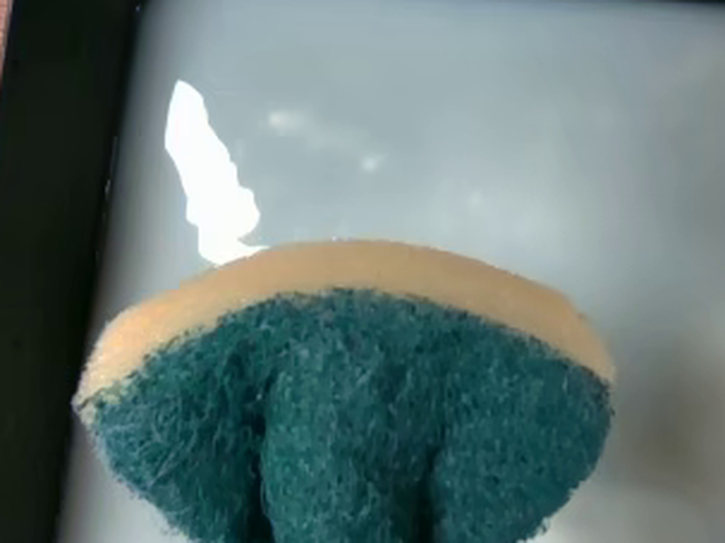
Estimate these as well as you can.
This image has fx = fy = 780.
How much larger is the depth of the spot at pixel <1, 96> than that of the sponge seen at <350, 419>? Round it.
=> Approximately 10cm
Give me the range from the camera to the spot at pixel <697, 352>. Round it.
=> Approximately 17cm
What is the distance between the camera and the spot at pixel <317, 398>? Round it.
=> Approximately 8cm
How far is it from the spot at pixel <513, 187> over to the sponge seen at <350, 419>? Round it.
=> Approximately 12cm
